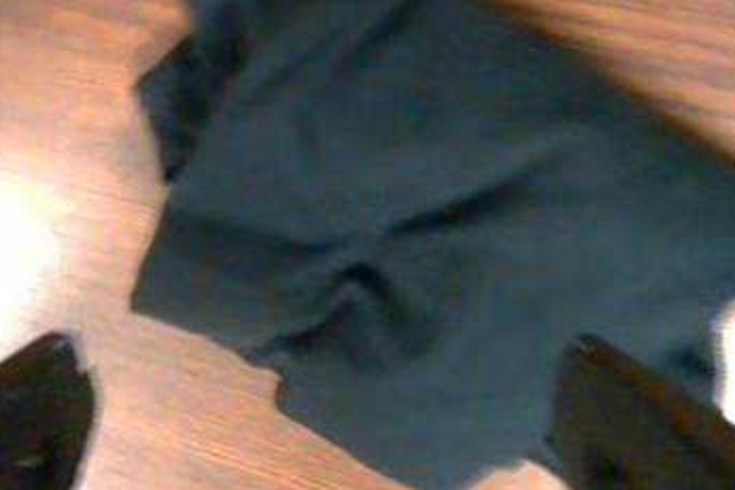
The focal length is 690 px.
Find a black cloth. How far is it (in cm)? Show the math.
Position in the image: (440, 206)
Endpoints: (293, 416), (549, 41)
Size in the image = sqrt((549 - 293)^2 + (416 - 41)^2) = 454 px
True size: about 15.4 cm
Depth = focal length * true size / size in the image = 690 * 15.4 / 454 = 23.4 cm
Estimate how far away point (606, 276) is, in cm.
20.6
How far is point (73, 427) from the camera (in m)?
0.094
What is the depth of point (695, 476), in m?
0.063
